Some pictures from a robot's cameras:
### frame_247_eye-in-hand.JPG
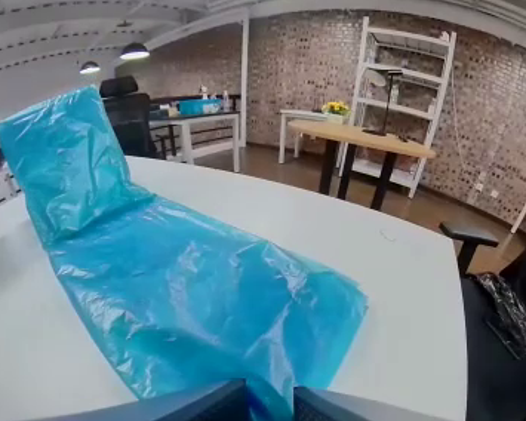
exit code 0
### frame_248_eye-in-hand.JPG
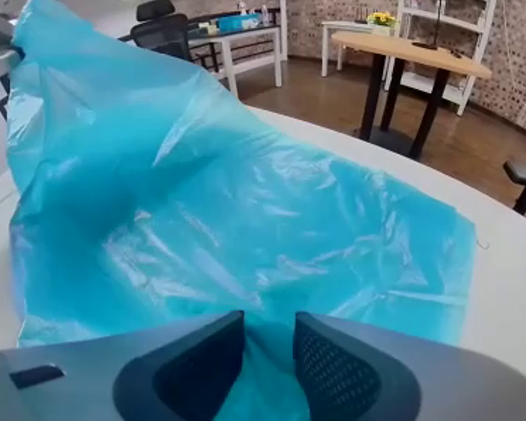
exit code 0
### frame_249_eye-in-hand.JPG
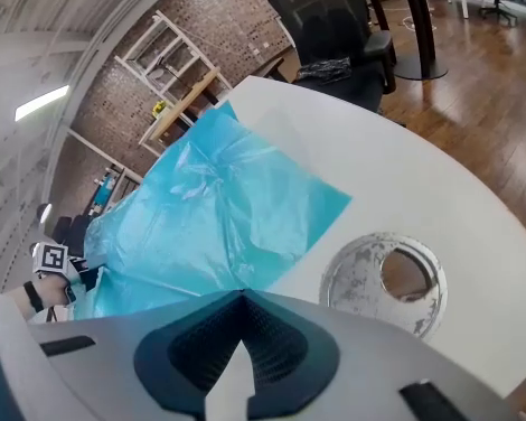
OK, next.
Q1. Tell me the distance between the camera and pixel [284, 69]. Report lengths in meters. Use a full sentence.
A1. The depth of pixel [284, 69] is 2.30 meters.

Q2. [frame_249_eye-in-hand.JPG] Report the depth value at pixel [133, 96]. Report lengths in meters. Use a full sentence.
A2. Measured from the camera, pixel [133, 96] is 2.40 meters away.

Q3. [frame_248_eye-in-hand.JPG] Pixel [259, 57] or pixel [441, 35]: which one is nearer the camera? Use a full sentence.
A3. From the camera's viewpoint, the closer of pixel [259, 57] and pixel [441, 35] is pixel [441, 35].

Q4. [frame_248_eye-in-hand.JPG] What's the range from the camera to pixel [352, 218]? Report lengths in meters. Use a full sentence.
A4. The camera sees pixel [352, 218] at a depth of 0.13 meters.

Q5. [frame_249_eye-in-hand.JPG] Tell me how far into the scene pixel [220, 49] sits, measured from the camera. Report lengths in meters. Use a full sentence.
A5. Looking through the camera, pixel [220, 49] is about 2.38 meters away.

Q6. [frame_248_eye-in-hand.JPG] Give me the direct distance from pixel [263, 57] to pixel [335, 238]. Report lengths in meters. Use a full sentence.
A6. The distance of pixel [263, 57] from pixel [335, 238] is about 4.34 meters.

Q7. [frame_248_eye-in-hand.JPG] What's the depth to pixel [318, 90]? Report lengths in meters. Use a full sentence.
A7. The depth at pixel [318, 90] is 2.31 meters.

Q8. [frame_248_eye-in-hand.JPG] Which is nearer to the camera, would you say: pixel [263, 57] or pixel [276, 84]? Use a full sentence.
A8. Out of pixel [263, 57] and pixel [276, 84], closest to the camera is pixel [276, 84].

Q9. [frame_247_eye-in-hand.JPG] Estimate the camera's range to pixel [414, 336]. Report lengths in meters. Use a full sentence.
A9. Judging by eye, pixel [414, 336] is 0.12 meters from the camera.

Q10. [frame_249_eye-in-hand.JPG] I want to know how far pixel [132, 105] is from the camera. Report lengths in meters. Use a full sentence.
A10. Relative to the camera, pixel [132, 105] sits at a depth of 2.52 meters.

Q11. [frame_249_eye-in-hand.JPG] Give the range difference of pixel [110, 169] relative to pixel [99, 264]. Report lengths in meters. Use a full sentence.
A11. Behind pixel [99, 264], at a greater camera distance, sits pixel [110, 169], by 1.71 meters.

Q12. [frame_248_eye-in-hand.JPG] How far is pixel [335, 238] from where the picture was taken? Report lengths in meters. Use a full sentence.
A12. In camera coordinates, pixel [335, 238] has a depth of 0.13 meters.

